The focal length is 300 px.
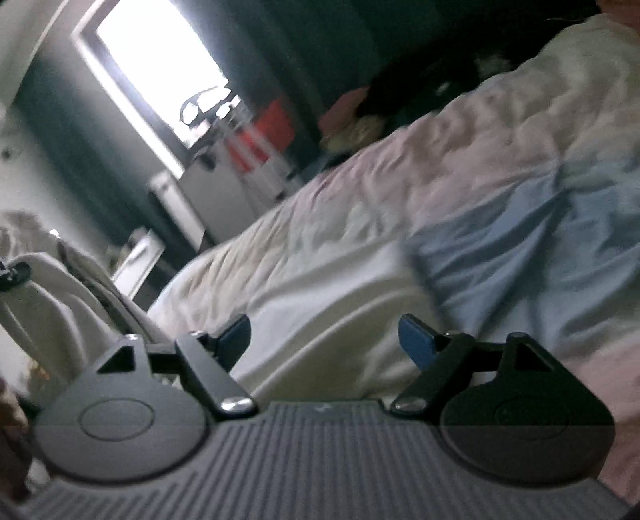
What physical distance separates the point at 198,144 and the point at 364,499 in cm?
184.5

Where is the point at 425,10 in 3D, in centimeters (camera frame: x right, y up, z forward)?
(46.4, 113.4, 100.7)

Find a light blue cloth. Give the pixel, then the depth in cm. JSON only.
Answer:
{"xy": [520, 256], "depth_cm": 20.8}

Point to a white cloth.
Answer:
[320, 288]

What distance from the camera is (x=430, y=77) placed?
905 mm

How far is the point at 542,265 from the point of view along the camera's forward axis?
0.20 metres

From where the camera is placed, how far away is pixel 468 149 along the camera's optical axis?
379 mm

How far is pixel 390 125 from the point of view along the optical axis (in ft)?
3.12

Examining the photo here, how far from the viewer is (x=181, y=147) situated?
1.59 meters

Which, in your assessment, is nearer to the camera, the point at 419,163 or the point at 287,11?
the point at 419,163

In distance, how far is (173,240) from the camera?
5.646ft

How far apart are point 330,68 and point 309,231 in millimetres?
1082

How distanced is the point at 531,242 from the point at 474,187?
12.8 centimetres

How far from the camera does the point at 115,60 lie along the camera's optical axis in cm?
120.8

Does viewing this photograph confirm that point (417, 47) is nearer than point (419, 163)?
No

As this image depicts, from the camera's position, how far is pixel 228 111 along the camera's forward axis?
97.9 cm

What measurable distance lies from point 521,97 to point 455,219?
28.6 centimetres

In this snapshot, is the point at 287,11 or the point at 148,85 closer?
the point at 287,11

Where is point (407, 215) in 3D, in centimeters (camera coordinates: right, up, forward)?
(10.2, 4.4, 36.5)

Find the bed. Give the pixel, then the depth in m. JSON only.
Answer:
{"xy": [440, 152], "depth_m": 0.409}
